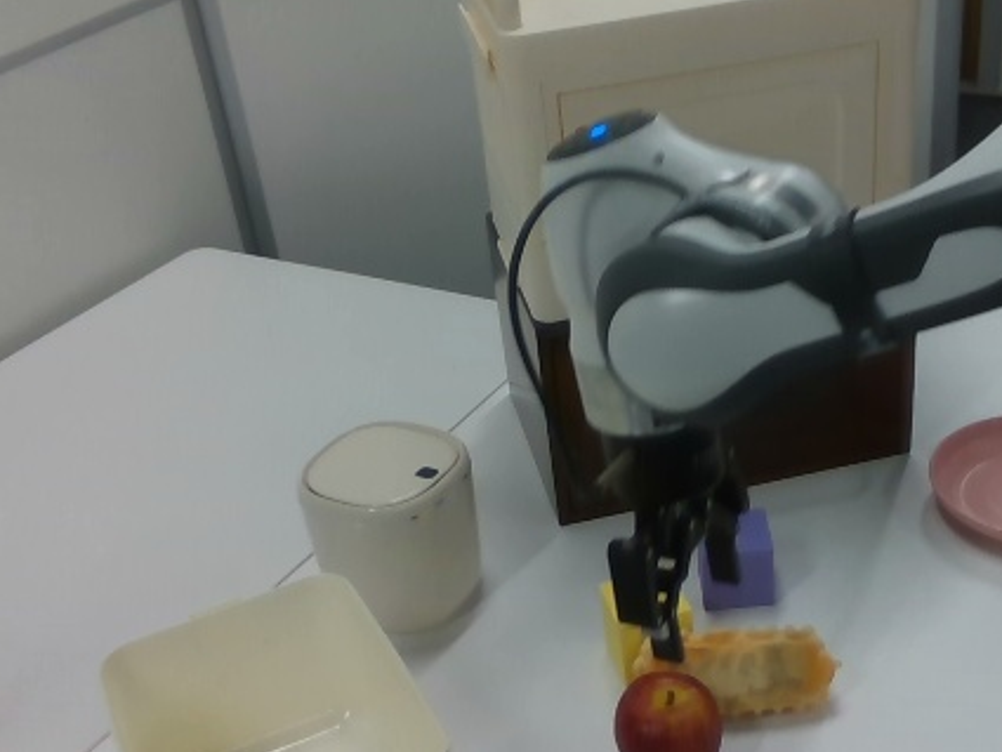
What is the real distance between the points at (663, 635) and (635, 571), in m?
0.061
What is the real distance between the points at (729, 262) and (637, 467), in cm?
22.3
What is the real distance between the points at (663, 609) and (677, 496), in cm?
7.7
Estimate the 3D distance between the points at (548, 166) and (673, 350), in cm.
16.3
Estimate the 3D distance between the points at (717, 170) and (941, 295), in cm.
18.0
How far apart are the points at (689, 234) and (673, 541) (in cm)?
25.2
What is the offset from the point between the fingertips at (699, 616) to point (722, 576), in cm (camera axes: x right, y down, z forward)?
1.9, -2.4, 3.0
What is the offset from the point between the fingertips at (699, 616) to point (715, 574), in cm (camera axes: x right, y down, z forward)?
1.4, -2.6, 3.2
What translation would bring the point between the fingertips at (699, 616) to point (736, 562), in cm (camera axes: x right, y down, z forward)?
2.8, -3.5, 1.9
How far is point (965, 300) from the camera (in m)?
0.657
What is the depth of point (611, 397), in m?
0.860
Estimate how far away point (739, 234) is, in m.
0.736
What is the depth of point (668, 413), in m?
0.744
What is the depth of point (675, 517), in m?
0.918
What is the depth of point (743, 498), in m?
1.000
